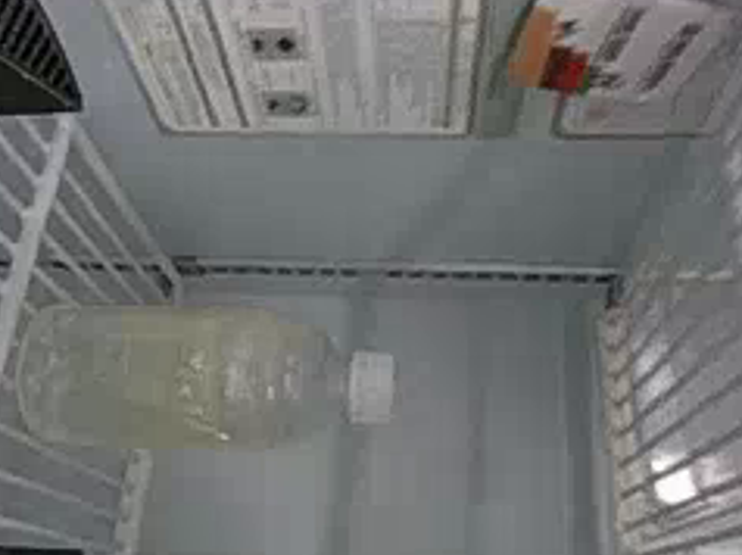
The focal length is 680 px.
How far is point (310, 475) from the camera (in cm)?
41.4
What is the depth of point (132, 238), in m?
0.39
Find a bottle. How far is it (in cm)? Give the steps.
Pixel: (182, 375)
Endpoints: (17, 377), (391, 377)
Size in pixels = 391 − 17 = 374 px
Physical size ≈ 15.3 cm
Distance from the camera = focal length × physical size ÷ size in pixels = 680 × 15.3 ÷ 374 = 27.8 cm
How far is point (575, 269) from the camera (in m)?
0.40
